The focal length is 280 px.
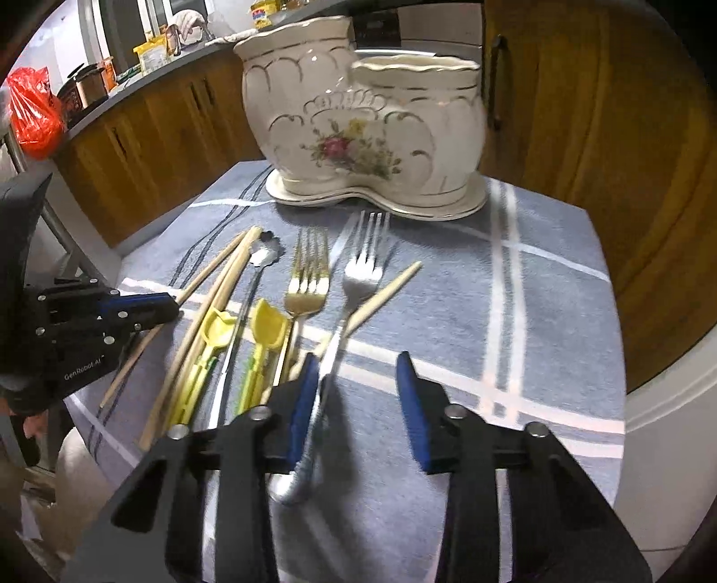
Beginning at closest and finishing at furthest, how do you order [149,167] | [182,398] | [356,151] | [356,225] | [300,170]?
[182,398]
[356,151]
[300,170]
[356,225]
[149,167]

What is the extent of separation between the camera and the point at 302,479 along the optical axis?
10.7 cm

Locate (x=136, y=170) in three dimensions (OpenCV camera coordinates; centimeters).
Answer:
(-100.6, -57.0, 87.0)

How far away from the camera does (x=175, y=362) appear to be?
15.0 centimetres

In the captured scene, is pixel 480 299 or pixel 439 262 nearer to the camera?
pixel 480 299

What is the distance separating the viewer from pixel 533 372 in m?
0.122

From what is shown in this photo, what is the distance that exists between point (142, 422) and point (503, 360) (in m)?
0.222

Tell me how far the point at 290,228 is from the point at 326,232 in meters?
0.031

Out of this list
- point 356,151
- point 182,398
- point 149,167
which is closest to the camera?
point 182,398

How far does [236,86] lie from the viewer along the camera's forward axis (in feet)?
2.811

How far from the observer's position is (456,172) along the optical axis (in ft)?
0.495

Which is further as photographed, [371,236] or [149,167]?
[149,167]

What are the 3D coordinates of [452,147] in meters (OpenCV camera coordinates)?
(0.056, -0.084, 0.135)

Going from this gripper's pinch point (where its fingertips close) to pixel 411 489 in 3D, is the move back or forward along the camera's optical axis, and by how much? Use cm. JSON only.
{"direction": "back", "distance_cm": 3.0}

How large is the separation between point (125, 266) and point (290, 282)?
147.7cm

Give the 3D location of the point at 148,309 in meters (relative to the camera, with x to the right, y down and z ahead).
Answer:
(-0.140, 0.010, 0.148)

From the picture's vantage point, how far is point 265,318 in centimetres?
14.7

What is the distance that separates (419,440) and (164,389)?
15.6 cm

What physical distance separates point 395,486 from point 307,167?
0.655 feet

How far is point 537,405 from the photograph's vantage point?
11.1 centimetres

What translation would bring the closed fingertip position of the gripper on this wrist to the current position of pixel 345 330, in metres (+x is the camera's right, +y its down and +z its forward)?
(-0.007, -0.016, 0.024)

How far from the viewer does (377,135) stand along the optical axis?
0.460ft

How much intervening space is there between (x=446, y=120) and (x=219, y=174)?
133.0 cm

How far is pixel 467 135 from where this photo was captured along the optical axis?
13.2 centimetres

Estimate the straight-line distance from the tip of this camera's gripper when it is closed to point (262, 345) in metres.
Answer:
0.053

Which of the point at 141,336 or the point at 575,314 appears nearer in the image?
the point at 575,314

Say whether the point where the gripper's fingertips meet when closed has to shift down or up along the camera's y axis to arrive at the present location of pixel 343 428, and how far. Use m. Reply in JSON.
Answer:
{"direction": "down", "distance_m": 0.028}
